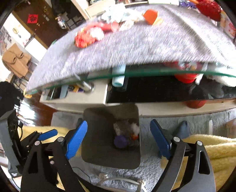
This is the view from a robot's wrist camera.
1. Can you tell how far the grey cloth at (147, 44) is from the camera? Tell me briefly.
Depth: 12.4 cm.
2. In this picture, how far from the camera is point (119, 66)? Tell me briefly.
I'd say 12.4 cm.
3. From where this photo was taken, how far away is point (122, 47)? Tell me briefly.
Estimated at 13.9 cm.
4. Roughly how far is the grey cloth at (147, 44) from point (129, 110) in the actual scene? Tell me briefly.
I'd say 19.6 cm.
